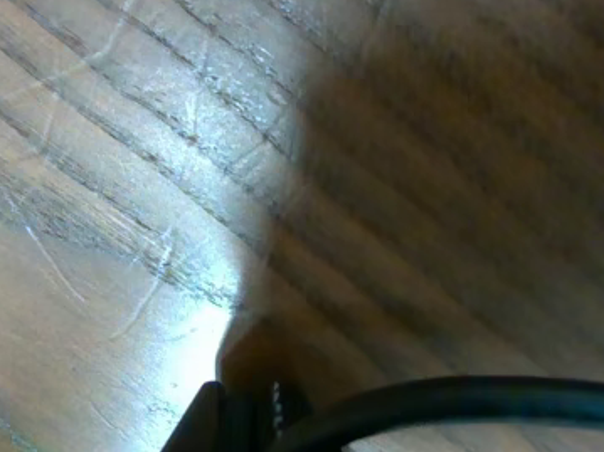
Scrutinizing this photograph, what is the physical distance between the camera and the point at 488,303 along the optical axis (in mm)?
80

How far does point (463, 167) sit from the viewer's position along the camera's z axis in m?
0.07

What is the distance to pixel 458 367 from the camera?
0.281 ft

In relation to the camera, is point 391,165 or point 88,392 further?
point 88,392

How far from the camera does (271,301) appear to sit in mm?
86

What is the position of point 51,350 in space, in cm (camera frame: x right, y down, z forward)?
(-4.7, 2.3, 9.9)

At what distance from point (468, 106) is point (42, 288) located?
75mm

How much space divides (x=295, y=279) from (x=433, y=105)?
0.106 feet

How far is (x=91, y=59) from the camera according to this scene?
2.91 inches

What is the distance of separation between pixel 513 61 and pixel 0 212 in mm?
80

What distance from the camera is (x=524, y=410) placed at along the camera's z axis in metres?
0.09

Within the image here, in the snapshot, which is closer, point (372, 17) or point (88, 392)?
point (372, 17)

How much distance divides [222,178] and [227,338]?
2.8 cm

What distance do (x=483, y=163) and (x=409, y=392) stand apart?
3.9 centimetres

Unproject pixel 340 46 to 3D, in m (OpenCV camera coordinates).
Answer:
(0.005, -0.022, 0.068)

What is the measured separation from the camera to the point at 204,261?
0.09 meters

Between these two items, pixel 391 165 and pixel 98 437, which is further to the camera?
pixel 98 437

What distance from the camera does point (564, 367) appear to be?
0.08 m

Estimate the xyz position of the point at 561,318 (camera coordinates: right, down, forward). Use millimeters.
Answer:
(36, 13, 79)

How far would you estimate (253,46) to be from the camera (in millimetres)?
70
